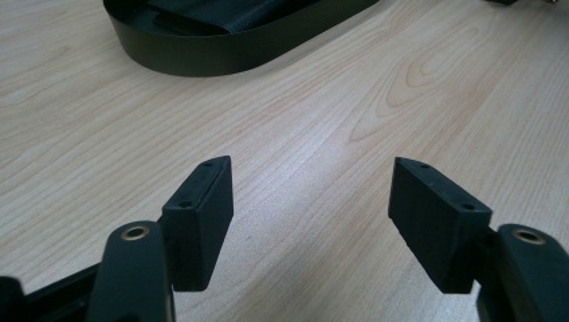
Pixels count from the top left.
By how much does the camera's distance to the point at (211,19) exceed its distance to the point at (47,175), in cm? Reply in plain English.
Taking the point at (47,175) as the reference, the point at (211,19) is farther away by 6.7 centimetres.
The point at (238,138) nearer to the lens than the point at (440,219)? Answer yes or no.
no
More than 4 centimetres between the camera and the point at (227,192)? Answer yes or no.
yes
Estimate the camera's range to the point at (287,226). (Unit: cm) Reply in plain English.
Seen from the camera, the point at (287,226) lies at a depth of 14.2 centimetres.
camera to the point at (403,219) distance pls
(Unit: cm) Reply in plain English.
From the viewpoint of this photo, the point at (403,219) is 9.2 centimetres away.
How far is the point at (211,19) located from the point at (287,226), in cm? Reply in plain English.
Measured point to point, the point at (211,19) and the point at (287,226) are 17.2 centimetres apart.
